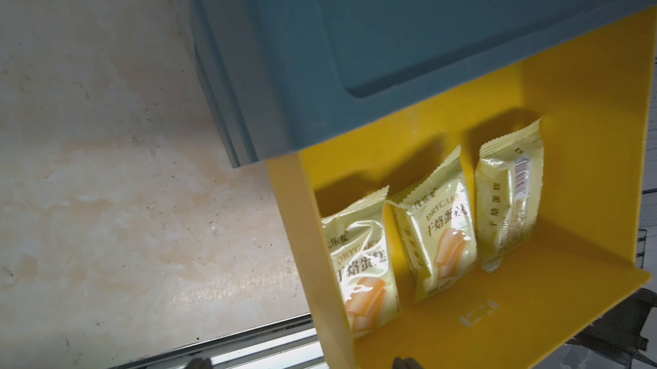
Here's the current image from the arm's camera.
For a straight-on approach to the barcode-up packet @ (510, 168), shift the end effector 13.1 cm to the right and 3.5 cm up.
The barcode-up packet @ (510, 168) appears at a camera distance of 16.5 cm.
